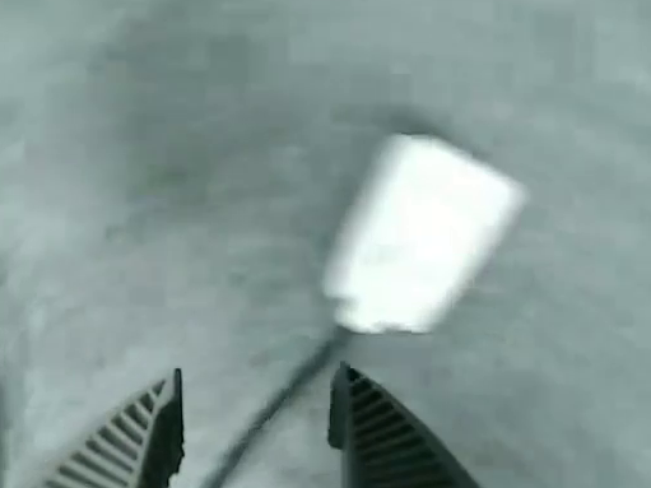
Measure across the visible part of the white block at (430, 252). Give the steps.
Physical size ≈ 4.4 cm
Edges: (347, 211), (475, 275)
Size in the image = √((475 - 347)² + (275 - 211)²) = 143 px
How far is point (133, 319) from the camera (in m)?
0.188
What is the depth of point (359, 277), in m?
0.162
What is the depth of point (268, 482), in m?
0.195
